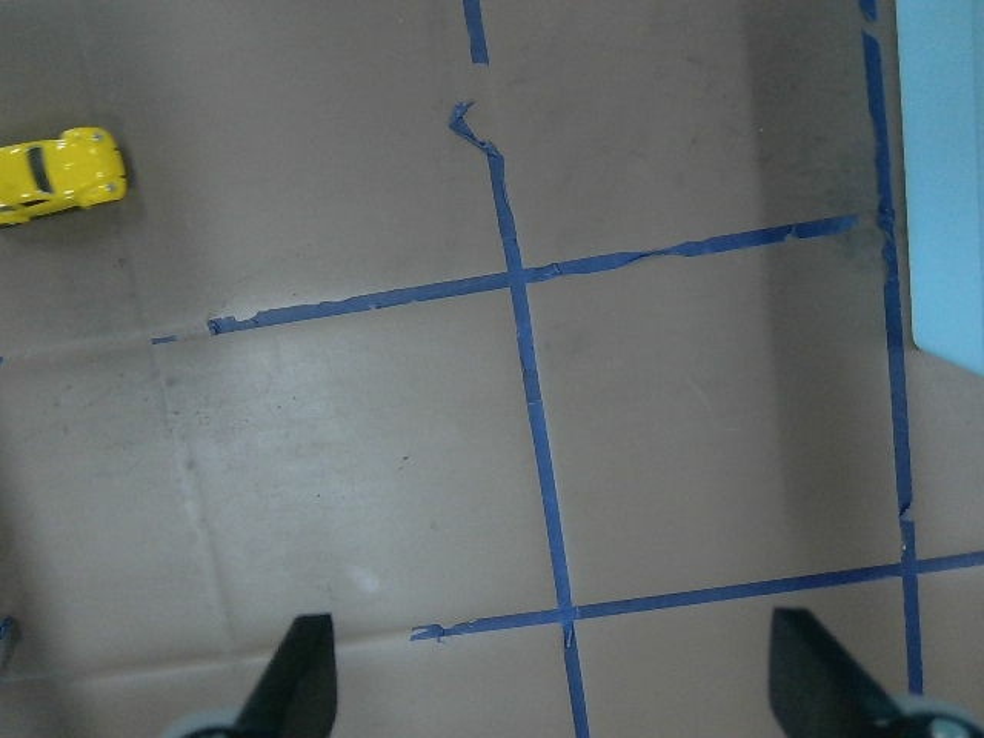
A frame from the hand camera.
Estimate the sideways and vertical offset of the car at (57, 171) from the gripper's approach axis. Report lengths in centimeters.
28.5 left, 15.4 up

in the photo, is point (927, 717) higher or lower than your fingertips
lower

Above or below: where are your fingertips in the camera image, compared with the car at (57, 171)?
below

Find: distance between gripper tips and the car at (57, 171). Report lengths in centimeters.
43.8

